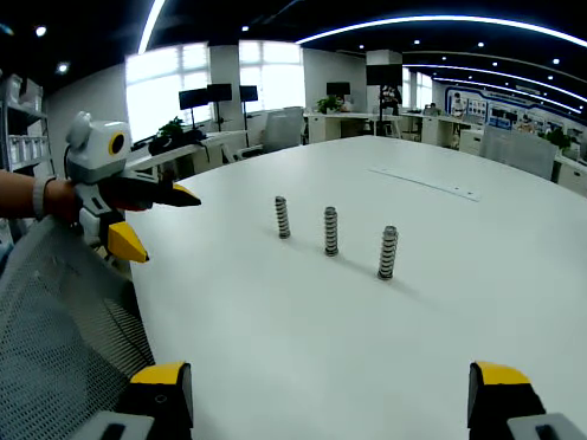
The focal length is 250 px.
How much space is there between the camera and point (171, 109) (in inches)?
152.25

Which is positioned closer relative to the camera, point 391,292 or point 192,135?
point 391,292

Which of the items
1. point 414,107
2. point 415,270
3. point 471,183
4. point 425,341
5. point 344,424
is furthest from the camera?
point 414,107

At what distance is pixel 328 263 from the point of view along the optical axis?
285 mm

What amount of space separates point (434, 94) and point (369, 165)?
312.06 inches

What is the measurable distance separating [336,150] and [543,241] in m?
0.731

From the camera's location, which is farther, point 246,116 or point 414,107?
point 414,107

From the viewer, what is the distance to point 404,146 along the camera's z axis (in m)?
0.947

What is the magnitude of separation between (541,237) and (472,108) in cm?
764.2

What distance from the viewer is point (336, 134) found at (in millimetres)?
4170

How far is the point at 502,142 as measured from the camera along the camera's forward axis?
0.940 metres

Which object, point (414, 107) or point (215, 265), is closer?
point (215, 265)

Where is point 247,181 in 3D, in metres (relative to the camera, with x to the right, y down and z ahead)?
(-0.118, -0.099, 0.628)

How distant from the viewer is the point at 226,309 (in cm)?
23.4

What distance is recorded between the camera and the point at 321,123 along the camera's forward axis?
3.998 m

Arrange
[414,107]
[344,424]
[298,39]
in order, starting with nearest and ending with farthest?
[344,424], [298,39], [414,107]

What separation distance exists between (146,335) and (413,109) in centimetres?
783.4

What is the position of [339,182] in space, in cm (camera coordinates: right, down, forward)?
(10.0, -8.5, 54.6)

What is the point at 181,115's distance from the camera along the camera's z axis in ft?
13.259

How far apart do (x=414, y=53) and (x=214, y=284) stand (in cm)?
748.9

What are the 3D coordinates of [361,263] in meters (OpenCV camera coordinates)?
(0.079, 0.050, 0.277)

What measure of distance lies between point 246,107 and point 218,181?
4710 mm

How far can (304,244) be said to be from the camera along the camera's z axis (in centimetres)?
32.9
